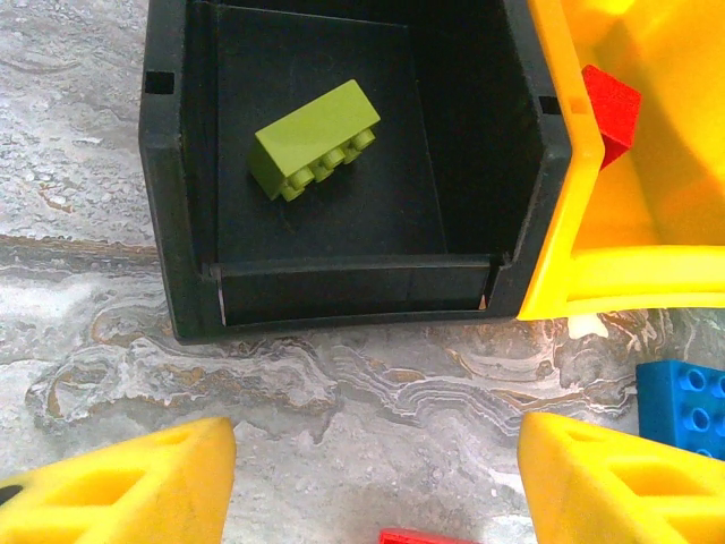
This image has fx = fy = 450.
If you rotated the image a half turn, which side of the red brick located at <611, 108> would the lime brick located at <314, 138> be on, left or right?
Answer: Right.
Suppose the lime brick located at <314, 138> stays put and the red brick located at <611, 108> gets nudged away from it. Seen from the camera, does the red brick located at <611, 108> slide left or right?
Answer: Right.
